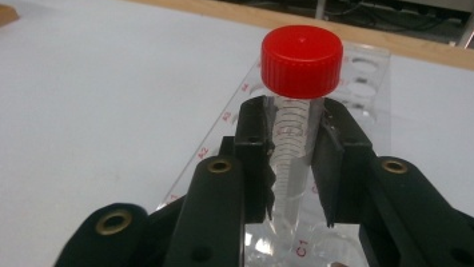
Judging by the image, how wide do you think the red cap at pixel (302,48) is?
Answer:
0.6 in
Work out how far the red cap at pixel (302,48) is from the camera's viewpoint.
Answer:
2.3 in
